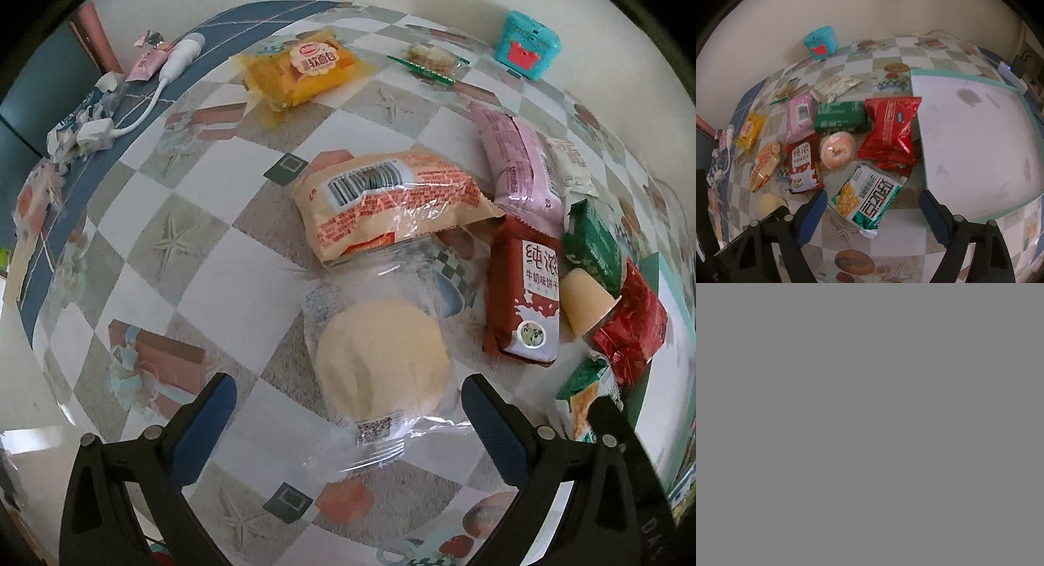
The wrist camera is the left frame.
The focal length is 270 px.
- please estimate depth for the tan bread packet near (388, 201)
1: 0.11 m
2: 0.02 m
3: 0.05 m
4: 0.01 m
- 1
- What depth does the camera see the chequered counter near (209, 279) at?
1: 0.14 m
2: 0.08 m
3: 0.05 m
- 1
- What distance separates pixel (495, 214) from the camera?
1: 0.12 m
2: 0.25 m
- 1
